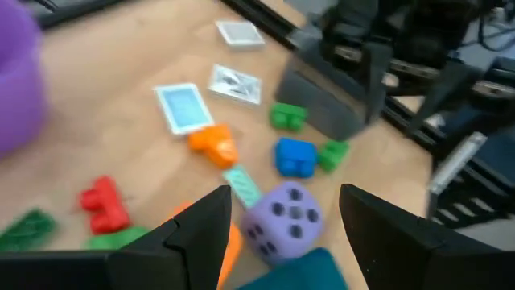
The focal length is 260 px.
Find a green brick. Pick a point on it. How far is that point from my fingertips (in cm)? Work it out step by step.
Where the fingertips would meet: pixel (283, 193), depth ≈ 11.0 cm
Green brick: pixel (334, 153), depth ≈ 46.7 cm
Forward = object depth − fingertip depth = 46.7 − 11.0 = 35.7 cm
Right of the fingertips ≈ 12.4 cm
Down from the fingertips ≈ -0.9 cm
Total distance = √(forward² + right² + down²) = √(35.7² + 12.4² + (-0.9)²) = 37.8 cm
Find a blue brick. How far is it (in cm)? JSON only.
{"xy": [294, 155], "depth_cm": 43.2}
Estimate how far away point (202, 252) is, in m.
0.070
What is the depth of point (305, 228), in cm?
31.1
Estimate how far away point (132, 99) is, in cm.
40.8
